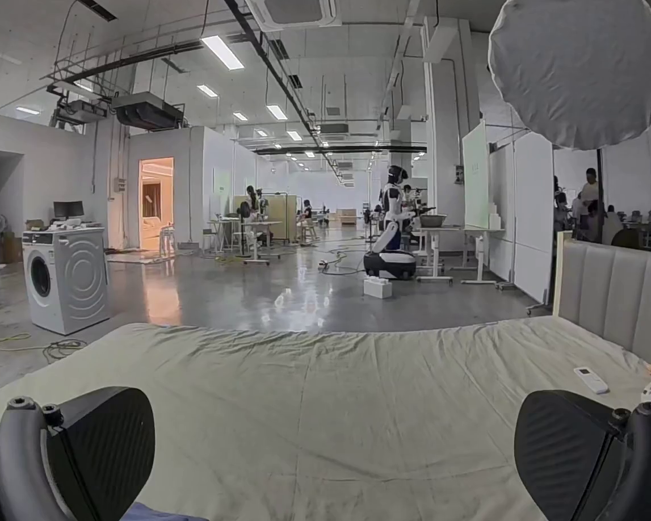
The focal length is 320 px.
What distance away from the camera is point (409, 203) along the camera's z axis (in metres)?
4.379

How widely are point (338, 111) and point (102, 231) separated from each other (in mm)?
6864

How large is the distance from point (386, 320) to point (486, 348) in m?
1.798

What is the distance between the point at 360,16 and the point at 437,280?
18.151 ft

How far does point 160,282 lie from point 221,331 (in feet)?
12.071

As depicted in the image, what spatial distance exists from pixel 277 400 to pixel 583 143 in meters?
1.613

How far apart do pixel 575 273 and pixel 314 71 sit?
818.3 cm

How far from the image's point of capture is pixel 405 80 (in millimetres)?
6785

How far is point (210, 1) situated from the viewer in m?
4.403

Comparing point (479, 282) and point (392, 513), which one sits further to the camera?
point (479, 282)

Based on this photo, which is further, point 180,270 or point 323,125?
point 323,125

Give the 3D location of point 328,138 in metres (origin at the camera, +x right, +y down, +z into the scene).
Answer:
(0.059, -3.075, 7.746)

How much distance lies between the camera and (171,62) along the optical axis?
20.591 feet

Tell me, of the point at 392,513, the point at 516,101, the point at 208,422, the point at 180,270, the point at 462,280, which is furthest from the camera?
the point at 180,270

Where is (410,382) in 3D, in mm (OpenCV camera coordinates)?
(238, 349, 861)

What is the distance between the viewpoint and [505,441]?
55.8cm

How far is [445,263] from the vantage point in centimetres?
522.2

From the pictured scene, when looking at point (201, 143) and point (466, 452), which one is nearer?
point (466, 452)

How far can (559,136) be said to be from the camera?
45.91 inches

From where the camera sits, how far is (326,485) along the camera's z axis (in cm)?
49.8

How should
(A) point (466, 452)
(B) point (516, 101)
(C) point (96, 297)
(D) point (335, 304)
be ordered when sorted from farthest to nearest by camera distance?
(D) point (335, 304)
(C) point (96, 297)
(B) point (516, 101)
(A) point (466, 452)

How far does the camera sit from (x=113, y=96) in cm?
581.4

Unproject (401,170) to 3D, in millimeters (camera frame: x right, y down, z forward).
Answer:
(1071, -1261, 4344)
